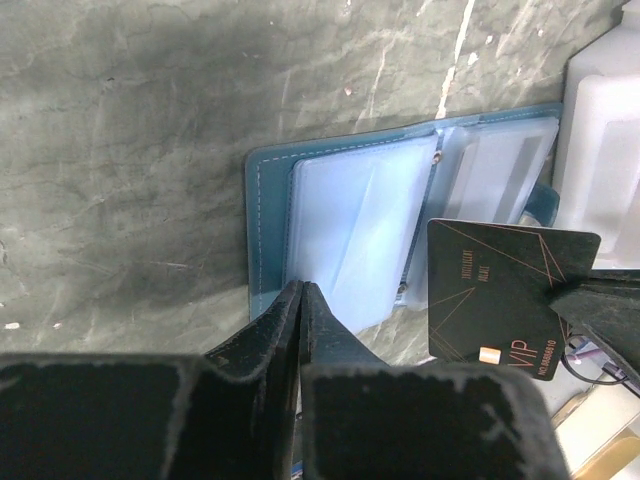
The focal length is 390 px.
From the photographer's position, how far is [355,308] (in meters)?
0.179

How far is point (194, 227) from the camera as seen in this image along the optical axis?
0.125 m

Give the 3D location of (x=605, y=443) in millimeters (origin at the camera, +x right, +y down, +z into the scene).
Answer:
(577, 405, 781)

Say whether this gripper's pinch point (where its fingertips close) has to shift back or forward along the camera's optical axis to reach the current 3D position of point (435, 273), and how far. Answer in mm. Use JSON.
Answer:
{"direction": "forward", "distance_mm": 22}

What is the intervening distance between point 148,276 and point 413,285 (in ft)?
0.411

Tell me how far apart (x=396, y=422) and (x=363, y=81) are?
11.6 centimetres

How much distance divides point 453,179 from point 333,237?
0.058 m

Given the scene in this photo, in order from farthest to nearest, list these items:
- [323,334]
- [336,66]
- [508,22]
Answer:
[508,22], [336,66], [323,334]

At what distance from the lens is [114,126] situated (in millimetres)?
97

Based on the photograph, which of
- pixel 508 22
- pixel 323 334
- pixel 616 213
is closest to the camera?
pixel 323 334

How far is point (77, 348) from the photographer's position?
12.8 cm

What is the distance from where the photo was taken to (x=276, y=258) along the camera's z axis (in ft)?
0.476

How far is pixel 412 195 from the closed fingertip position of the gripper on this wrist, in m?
0.053

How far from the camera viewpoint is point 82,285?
0.117 metres

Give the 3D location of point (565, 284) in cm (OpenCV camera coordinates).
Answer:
(8.9, 1.5, 14.1)

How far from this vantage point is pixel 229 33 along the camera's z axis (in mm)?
99

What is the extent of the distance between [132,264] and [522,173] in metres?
0.169

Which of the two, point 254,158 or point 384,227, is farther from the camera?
point 384,227

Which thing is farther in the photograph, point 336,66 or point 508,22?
point 508,22

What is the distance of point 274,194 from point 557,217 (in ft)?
0.501

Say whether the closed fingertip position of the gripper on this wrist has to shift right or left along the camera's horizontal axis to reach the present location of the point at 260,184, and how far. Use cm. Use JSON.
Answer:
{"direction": "left", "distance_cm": 2.0}

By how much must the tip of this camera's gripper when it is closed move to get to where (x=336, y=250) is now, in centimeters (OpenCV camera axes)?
(0.5, -1.6, 0.2)

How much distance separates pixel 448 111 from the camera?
152 millimetres

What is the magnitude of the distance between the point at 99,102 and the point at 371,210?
0.094 m

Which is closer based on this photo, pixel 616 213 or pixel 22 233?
pixel 22 233

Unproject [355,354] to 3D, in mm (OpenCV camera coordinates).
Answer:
(7, 23, 80)

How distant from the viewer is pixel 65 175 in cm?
9.8
